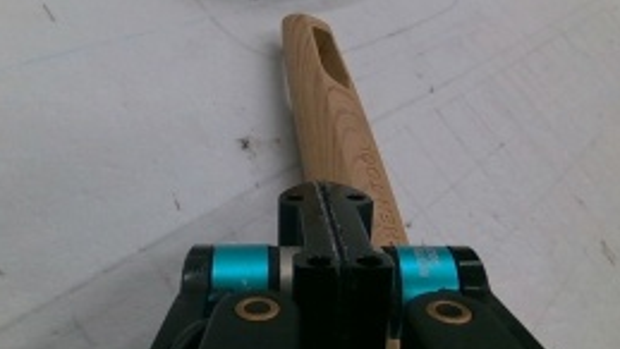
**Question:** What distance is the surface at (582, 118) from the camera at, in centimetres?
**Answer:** 24.8

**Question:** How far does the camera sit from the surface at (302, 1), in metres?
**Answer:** 0.181

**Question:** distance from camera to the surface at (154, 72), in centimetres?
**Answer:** 13.2

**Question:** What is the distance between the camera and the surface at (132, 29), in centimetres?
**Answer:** 13.5

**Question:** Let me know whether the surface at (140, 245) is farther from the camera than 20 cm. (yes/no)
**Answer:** No

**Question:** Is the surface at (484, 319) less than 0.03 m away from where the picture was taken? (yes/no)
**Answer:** No

